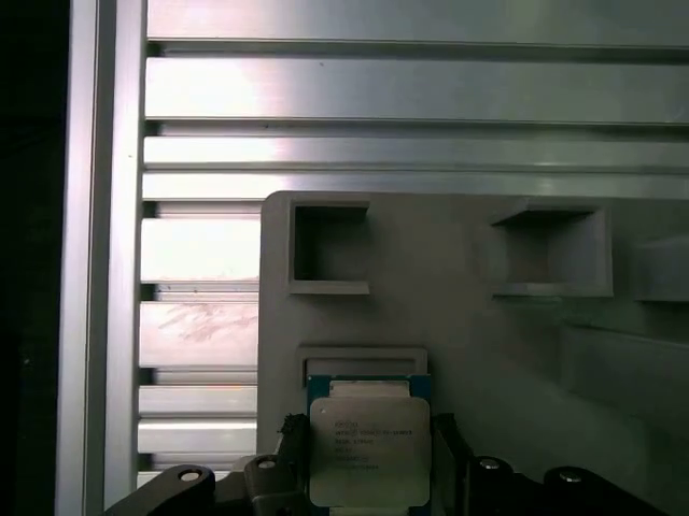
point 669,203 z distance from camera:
0.21 m
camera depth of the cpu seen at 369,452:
0.15 m
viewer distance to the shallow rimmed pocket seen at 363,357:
0.18 m
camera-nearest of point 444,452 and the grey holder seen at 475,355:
point 444,452
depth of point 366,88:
0.21 m
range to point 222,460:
0.20 m
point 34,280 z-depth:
1.01 m
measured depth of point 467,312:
0.20 m
